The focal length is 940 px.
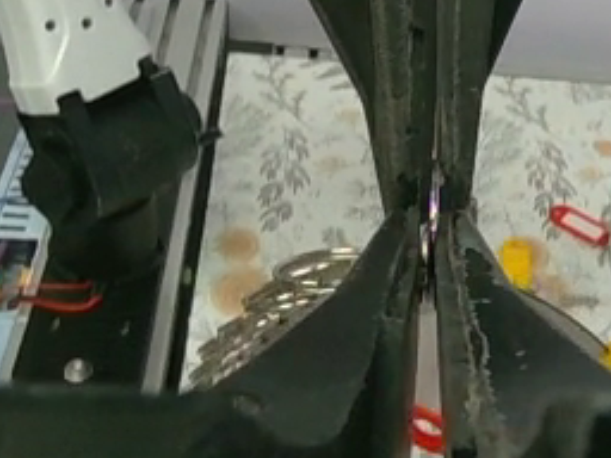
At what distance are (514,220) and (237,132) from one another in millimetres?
219

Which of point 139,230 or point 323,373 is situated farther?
point 139,230

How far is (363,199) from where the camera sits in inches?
26.75

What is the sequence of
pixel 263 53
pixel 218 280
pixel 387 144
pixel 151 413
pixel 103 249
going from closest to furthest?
pixel 151 413 < pixel 387 144 < pixel 103 249 < pixel 218 280 < pixel 263 53

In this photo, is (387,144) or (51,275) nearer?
(387,144)

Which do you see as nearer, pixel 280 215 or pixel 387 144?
pixel 387 144

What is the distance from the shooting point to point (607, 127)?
75.2 cm

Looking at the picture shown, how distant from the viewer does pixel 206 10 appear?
82.1 centimetres

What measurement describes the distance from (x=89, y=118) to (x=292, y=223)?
196mm

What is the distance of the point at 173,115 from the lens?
0.53 meters

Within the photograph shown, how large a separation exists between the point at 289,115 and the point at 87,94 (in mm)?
258

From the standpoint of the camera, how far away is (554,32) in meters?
0.84

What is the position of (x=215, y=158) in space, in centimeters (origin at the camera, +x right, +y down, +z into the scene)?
(-6.4, -5.3, 69.7)

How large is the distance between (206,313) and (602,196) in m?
0.31

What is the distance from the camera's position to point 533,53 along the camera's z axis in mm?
859

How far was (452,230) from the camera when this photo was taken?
0.14 metres

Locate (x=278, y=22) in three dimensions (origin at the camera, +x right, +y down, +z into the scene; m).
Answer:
(-0.025, -0.189, 0.851)

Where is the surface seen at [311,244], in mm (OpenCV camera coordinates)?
(5, 10, 648)

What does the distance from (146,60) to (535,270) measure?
30.0 cm

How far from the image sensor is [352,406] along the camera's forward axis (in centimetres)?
7.5

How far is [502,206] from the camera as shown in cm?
68.2

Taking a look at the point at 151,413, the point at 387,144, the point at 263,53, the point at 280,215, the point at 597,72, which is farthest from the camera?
the point at 597,72

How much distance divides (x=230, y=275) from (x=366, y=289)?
0.52m
